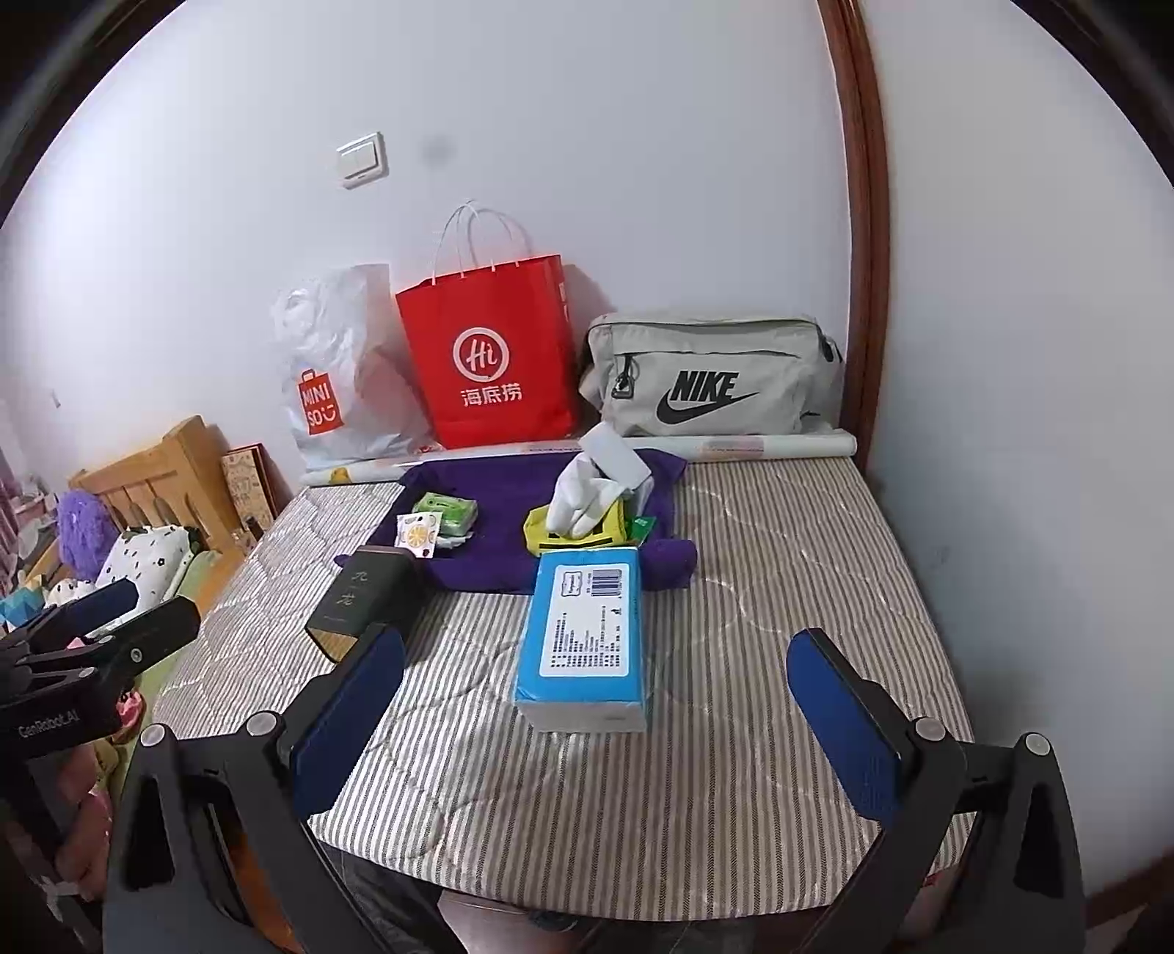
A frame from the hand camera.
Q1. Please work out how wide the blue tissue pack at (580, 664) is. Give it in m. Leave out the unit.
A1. 0.090

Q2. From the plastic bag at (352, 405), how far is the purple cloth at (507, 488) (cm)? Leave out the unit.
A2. 28.0

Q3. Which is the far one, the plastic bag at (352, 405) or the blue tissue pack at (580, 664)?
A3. plastic bag

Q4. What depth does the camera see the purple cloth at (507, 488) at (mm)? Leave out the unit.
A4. 602

